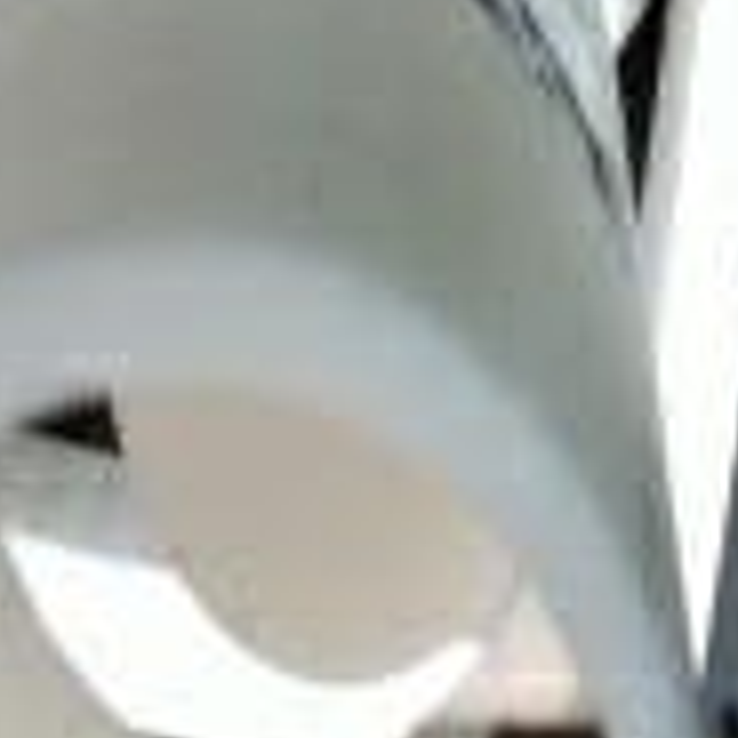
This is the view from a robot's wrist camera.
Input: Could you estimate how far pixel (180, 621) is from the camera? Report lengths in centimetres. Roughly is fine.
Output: 27 cm
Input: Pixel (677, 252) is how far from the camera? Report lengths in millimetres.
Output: 251 mm
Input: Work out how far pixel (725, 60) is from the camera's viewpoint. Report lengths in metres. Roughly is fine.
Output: 0.24 m
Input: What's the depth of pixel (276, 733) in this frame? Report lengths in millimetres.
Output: 274 mm
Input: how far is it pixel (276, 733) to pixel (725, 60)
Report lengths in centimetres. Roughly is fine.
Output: 12 cm
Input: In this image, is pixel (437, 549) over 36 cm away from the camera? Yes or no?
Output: no
